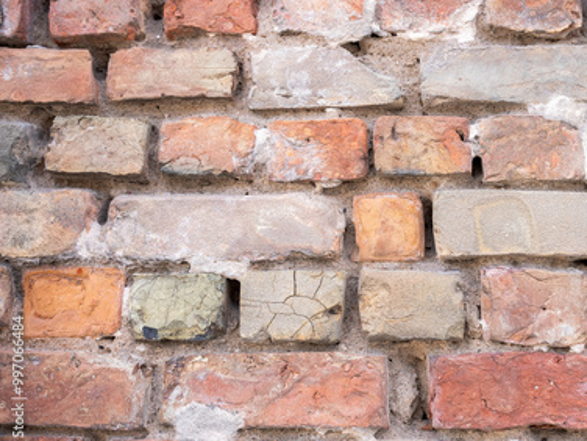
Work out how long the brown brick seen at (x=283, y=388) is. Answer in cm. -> approx. 24.0 centimeters
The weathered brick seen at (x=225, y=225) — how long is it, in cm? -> approx. 26.7 centimeters
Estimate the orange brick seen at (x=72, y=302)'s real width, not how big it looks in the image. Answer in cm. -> approx. 10.7 centimeters
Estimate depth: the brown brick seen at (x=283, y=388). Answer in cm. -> approx. 90.3 centimeters
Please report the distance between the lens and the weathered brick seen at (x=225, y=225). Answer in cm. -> approx. 93.4 centimeters
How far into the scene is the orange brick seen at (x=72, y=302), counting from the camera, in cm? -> approx. 93.1 centimeters
